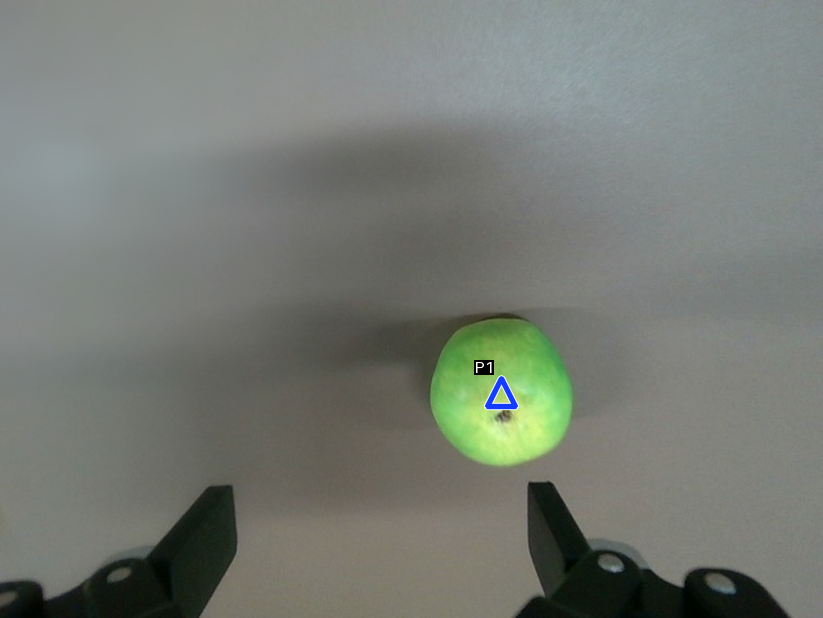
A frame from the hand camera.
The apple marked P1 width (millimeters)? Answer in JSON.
{"estimate_mm": 76}
